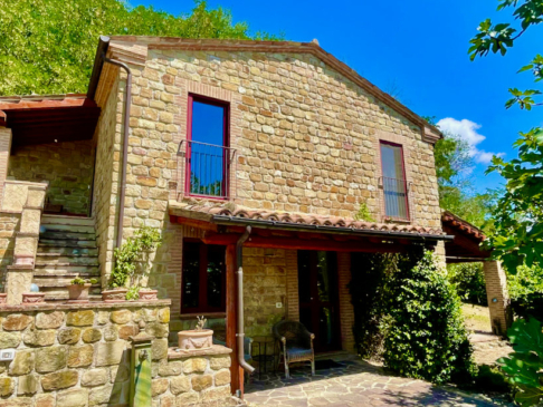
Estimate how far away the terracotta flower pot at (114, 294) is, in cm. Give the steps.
Edge pixels: (101, 294), (126, 293)
Physical size ≈ 33.7 cm
Size in pixels = √((126 − 101)² + (294 − 293)²) = 25 px
Focal length ≈ 360 px
Distance = focal length × physical size / size in pixels = 360 × 33.7 / 25 = 485.3 cm
